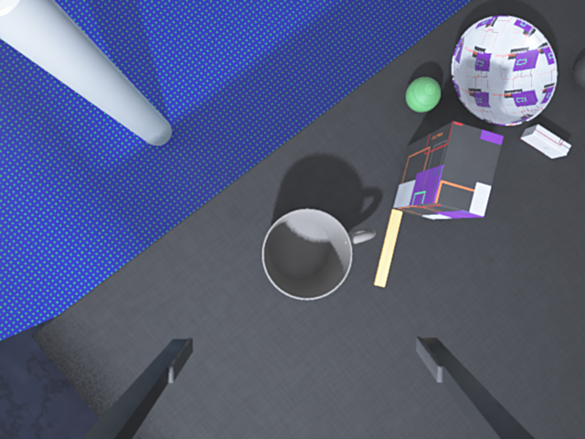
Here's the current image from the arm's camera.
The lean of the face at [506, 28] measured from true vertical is 43 deg.
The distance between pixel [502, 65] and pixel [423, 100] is 146 mm.
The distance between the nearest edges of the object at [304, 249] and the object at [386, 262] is 46 mm.
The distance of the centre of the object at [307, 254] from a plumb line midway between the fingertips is 36 mm.
